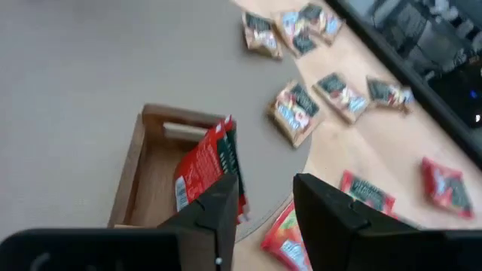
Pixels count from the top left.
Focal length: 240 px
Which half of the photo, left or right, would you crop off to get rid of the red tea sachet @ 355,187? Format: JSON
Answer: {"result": "right"}
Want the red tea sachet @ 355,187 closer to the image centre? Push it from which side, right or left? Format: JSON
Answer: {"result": "right"}
